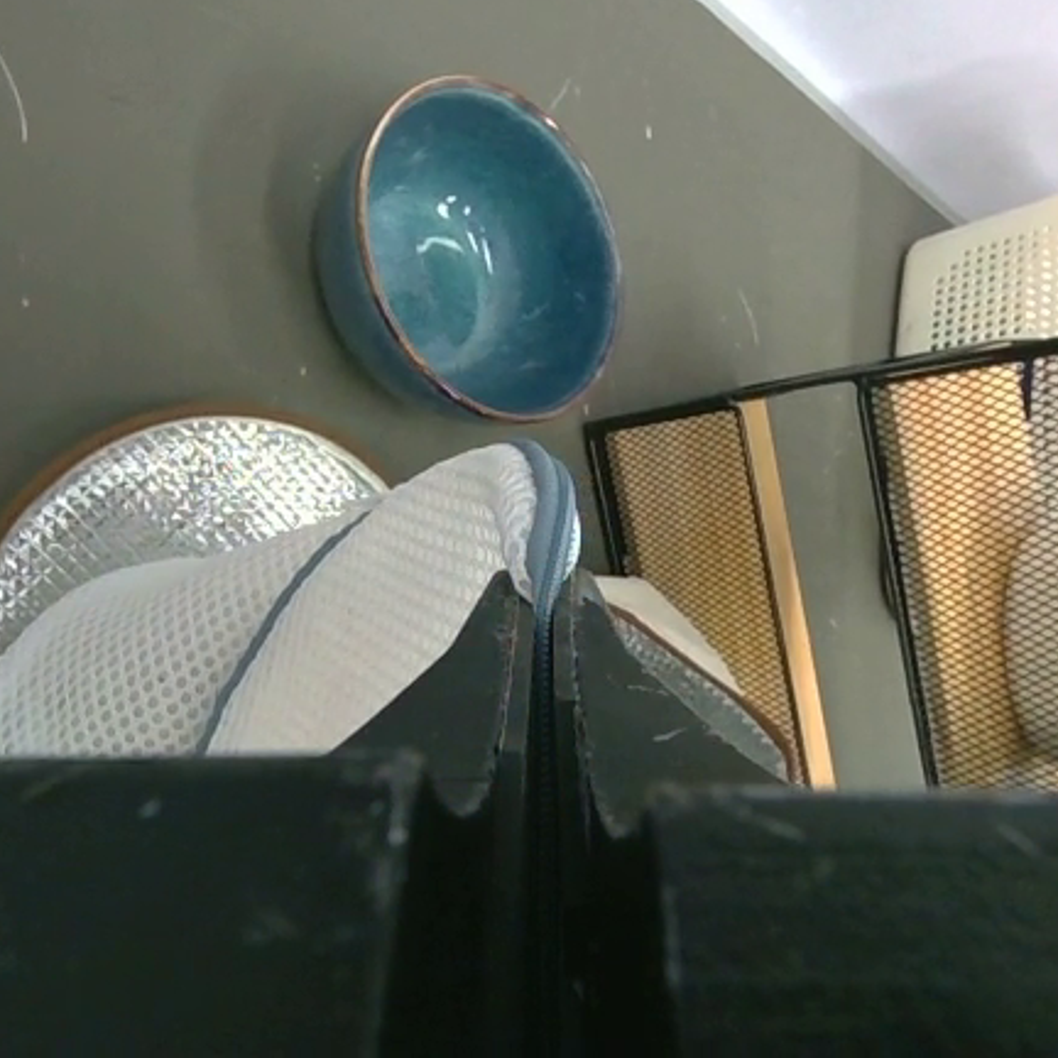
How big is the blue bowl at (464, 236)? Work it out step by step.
Physical size ≈ 13.6 cm
Edge pixels: (467, 77), (467, 415)
Size in the image = 415 - 77 = 338 px
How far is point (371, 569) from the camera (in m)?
0.186
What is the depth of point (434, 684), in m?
0.096
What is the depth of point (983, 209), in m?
0.941
